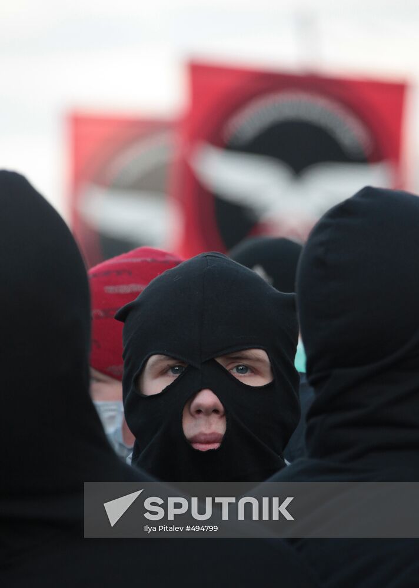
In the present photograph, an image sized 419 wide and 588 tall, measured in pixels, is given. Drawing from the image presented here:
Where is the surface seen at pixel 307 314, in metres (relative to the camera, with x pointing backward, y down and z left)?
(-4.16, 0.04, -0.20)

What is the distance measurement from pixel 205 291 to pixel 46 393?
2422mm

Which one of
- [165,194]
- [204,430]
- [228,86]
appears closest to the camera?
[204,430]

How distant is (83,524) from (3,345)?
34 cm

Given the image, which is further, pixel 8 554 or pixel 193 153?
pixel 193 153

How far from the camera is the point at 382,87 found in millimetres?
19375

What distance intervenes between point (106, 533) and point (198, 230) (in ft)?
46.8

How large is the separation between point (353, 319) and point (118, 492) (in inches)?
24.2

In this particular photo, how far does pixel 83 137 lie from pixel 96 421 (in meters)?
21.2

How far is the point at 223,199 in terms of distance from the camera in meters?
18.7

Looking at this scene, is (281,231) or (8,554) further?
(281,231)

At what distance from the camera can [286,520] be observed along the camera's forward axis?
13.5 ft

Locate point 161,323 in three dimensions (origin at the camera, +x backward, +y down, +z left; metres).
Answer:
(-5.89, 0.08, 0.14)

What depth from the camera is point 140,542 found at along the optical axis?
362 cm

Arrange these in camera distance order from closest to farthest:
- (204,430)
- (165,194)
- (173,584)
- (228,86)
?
(173,584) < (204,430) < (228,86) < (165,194)

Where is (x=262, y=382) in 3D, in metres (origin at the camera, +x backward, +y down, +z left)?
(-5.86, 0.25, -0.15)

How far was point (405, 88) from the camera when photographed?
19.9 m

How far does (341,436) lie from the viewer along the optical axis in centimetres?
395

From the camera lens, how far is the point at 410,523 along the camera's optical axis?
12.4 ft

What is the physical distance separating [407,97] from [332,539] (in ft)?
52.8

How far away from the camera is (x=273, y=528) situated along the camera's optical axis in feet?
13.5

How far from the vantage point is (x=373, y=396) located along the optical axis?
390 centimetres
